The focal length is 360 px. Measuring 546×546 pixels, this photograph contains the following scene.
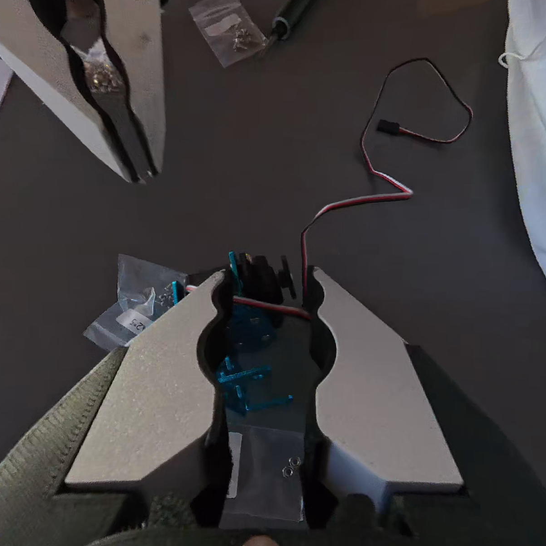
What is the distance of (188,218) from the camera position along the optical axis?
233 mm

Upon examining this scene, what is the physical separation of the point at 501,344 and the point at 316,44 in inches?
9.92

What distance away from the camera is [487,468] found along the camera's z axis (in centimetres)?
6.2

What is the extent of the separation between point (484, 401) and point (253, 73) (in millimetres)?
267

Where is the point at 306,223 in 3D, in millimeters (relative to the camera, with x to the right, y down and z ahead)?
(20, -29, 232)

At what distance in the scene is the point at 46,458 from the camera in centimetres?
6.4

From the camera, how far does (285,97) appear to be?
274 millimetres

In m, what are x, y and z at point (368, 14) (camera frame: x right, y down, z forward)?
(0.075, -0.202, 0.309)

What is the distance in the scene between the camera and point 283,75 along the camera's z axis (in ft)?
0.928

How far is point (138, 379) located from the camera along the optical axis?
3.24 inches

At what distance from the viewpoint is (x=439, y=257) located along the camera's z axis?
222mm

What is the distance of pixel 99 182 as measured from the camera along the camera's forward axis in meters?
0.243

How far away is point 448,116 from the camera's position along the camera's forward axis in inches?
10.55

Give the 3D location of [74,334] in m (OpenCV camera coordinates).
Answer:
(-0.112, 0.036, 0.201)

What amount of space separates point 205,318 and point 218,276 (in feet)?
0.082
